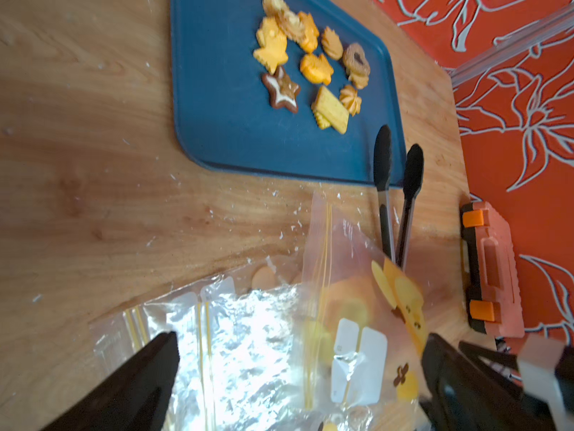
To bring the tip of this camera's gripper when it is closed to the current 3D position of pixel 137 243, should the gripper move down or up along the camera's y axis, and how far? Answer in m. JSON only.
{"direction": "up", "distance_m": 0.028}

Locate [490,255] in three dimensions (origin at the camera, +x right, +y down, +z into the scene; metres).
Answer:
(0.449, 0.082, 0.508)

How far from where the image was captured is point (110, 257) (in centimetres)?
17.9

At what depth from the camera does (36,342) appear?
15.4 cm

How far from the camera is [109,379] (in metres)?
0.075

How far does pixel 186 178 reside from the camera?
0.215 metres

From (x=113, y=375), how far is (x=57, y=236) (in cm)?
13.5

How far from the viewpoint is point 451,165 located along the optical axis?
0.577m

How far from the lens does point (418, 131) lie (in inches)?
19.70

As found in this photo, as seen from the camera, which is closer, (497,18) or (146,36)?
(146,36)

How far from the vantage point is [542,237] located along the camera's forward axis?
56.7cm

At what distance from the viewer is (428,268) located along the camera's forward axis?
43.5cm

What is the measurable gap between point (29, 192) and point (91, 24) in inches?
5.07

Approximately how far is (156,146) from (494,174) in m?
0.831

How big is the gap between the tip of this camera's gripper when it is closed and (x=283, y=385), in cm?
17.2

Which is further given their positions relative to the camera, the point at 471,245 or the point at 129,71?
the point at 471,245

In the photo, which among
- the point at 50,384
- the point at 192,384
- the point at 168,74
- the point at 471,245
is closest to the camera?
the point at 50,384

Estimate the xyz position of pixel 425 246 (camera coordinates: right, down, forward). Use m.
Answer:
(0.261, 0.053, 0.441)

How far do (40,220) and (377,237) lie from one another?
1.166 ft

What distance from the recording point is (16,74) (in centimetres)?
16.5

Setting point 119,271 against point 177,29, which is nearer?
point 119,271

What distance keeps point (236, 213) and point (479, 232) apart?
0.554 meters

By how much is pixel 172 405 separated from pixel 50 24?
0.886 feet

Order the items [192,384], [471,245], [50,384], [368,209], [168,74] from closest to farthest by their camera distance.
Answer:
[50,384], [192,384], [168,74], [368,209], [471,245]

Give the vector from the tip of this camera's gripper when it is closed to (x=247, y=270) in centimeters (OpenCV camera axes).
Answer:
(-4.3, 0.1, 13.9)

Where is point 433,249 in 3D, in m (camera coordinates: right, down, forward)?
(0.286, 0.061, 0.457)

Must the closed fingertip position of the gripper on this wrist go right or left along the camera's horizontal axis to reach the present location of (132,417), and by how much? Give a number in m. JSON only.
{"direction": "left", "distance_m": 0.053}
